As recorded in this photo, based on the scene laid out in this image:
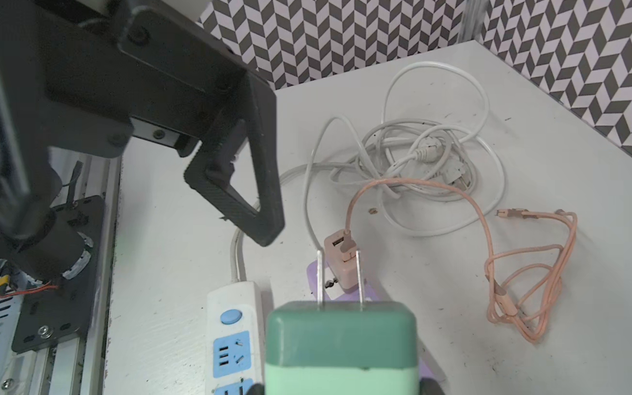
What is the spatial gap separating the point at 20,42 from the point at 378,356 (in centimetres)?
10.8

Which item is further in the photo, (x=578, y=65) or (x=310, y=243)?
(x=578, y=65)

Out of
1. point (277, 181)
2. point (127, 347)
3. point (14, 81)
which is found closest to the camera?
point (14, 81)

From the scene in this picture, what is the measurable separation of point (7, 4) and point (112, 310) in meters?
0.361

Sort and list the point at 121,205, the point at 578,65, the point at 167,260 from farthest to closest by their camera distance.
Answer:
the point at 578,65 → the point at 121,205 → the point at 167,260

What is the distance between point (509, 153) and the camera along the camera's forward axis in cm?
47.4

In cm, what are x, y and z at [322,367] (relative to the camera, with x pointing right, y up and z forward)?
(0.2, -4.0, 7.7)

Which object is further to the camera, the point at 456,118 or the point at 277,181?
the point at 456,118

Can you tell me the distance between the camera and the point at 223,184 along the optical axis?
16.5cm

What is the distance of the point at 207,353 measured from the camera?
0.964 feet

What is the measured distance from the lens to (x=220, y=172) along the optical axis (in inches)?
6.67

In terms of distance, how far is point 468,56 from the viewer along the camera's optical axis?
2.160ft

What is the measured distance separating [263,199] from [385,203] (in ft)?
1.024

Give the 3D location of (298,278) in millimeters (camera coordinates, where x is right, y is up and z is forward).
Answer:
(-18, -89, 367)

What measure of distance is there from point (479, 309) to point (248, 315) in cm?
23.6

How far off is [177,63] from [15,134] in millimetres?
80

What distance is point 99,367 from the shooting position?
1.079ft

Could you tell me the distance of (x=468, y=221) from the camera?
1.290ft

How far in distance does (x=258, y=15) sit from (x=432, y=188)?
42.2 cm

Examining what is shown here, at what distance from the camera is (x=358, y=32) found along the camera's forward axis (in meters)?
0.669

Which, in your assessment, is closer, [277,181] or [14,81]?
[14,81]

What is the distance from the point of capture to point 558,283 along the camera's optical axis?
0.324 m

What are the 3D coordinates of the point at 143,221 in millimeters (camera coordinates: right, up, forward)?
(-231, -34, 447)
